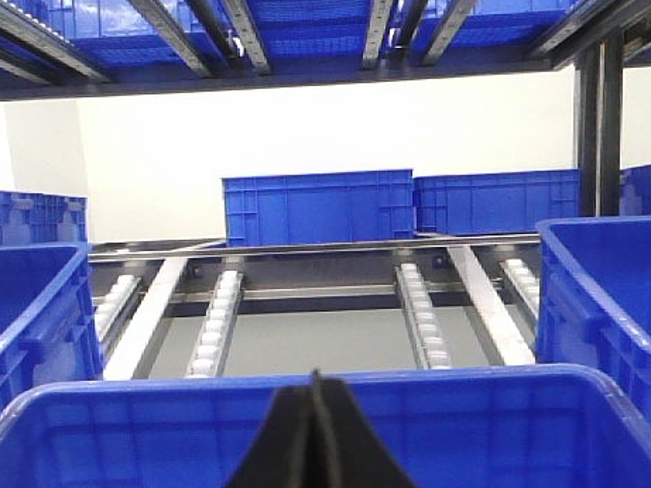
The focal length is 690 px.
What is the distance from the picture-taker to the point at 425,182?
1.909 meters

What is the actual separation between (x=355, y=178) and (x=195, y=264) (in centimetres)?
50.9

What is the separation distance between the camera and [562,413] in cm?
51.9

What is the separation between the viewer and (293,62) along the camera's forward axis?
6.859 feet

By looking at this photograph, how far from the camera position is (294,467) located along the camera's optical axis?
0.281ft

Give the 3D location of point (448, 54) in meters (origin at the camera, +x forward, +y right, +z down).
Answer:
(2.097, 0.365, -0.566)

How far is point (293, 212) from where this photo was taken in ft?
5.146

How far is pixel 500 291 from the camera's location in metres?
1.142

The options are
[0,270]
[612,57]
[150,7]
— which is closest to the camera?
[0,270]

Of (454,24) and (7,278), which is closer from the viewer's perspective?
(7,278)

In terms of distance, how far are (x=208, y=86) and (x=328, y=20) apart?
0.540 metres

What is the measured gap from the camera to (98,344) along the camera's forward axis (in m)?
0.822

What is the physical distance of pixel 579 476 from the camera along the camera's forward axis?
526 millimetres

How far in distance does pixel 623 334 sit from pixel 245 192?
1085 mm

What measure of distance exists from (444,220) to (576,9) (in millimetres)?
601

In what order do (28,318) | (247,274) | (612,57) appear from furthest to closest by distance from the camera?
1. (612,57)
2. (247,274)
3. (28,318)

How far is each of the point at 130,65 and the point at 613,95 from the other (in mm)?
1373

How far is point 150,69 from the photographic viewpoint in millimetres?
2079

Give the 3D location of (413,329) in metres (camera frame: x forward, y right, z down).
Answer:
(0.969, 0.121, 0.118)

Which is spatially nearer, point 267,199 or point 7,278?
point 7,278

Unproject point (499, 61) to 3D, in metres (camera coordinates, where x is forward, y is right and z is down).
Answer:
(2.108, 0.517, -0.545)

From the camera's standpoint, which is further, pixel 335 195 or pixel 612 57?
pixel 612 57

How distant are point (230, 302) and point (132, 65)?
1239 millimetres
